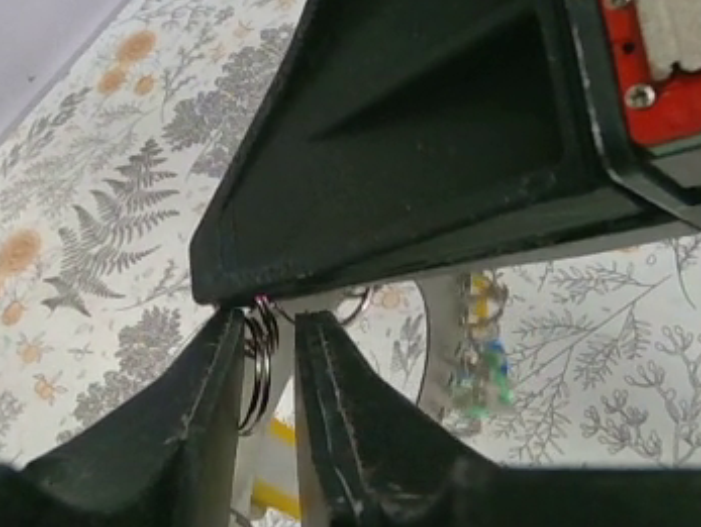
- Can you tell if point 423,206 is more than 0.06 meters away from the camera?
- yes
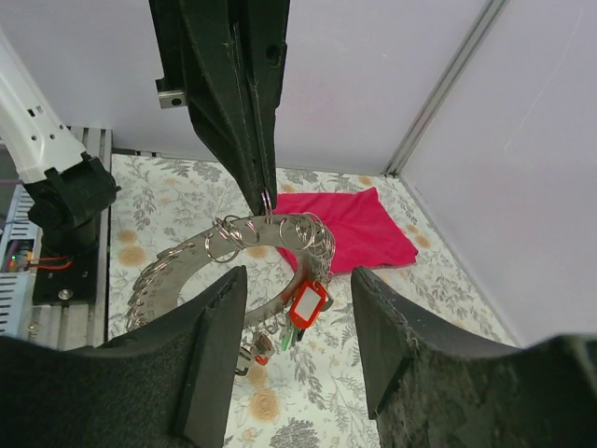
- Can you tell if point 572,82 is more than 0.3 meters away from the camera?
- yes
